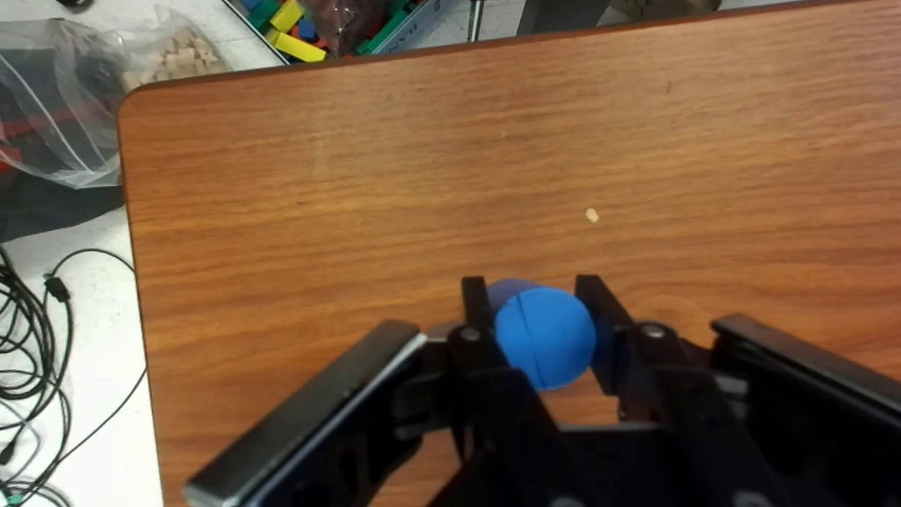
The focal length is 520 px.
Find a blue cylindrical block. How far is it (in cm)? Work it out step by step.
Location: (546, 338)
Opposite edges: (535, 283), (557, 389)
Apparent size = √((557 − 535)² + (389 − 283)²) = 108 px
Real size ≈ 3.0 cm
Depth = focal length × real size ÷ apparent size = 520 × 3.0 ÷ 108 = 14.4 cm
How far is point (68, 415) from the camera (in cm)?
107.8
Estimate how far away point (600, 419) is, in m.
0.222
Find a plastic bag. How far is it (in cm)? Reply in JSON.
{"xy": [78, 105], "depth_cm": 83.0}
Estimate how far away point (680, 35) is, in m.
0.214
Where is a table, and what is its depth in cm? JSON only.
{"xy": [353, 176], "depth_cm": 22.0}
